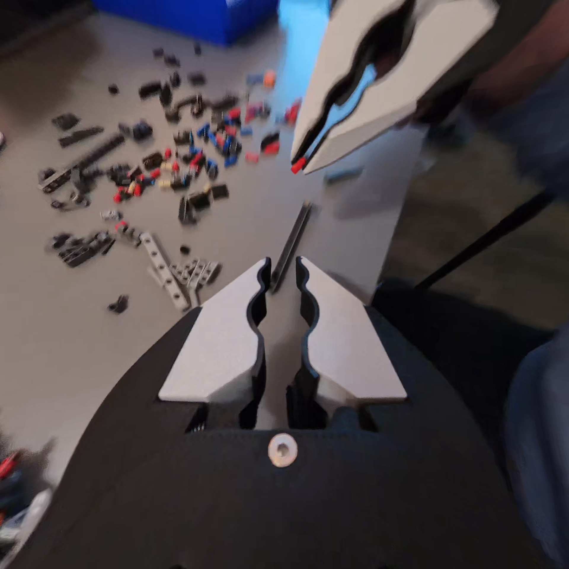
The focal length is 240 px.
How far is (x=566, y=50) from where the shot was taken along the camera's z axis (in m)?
0.14

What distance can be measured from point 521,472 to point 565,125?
0.897 ft

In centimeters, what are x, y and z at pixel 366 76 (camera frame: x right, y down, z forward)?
(11.7, -29.6, 34.0)

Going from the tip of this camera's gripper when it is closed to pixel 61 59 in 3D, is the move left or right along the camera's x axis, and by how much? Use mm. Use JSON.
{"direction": "left", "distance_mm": 324}

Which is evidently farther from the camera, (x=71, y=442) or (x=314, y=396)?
(x=71, y=442)

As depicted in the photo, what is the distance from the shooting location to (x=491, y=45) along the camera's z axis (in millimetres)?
105

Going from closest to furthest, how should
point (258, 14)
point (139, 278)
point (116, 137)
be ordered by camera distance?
point (139, 278)
point (116, 137)
point (258, 14)

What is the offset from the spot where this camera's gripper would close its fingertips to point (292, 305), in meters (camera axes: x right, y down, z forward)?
(0.006, 0.033, 0.049)

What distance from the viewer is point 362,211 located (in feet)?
0.80

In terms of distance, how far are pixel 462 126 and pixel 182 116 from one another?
1759mm

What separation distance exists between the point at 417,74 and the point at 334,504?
0.545 ft

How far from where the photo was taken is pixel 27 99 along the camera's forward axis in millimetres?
306

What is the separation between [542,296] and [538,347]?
1151mm

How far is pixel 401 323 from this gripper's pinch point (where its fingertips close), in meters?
0.25

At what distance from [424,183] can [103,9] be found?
1.38 meters

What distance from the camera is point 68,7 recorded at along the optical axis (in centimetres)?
41.0

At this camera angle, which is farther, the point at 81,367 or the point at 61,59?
the point at 61,59

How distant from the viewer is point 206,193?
234mm

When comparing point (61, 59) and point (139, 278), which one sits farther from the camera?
point (61, 59)

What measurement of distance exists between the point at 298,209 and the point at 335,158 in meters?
0.10

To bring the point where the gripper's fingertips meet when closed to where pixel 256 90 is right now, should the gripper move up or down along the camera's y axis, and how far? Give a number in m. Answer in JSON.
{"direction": "up", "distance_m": 0.250}

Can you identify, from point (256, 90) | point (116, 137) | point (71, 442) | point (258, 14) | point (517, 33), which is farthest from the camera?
point (258, 14)

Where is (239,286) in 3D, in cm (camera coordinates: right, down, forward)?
(-2.0, 0.1, 10.6)

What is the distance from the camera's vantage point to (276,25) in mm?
406

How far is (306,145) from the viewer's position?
139mm

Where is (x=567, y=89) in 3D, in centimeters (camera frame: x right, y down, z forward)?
(19.4, -13.4, 16.4)

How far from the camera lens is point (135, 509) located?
4.2 centimetres
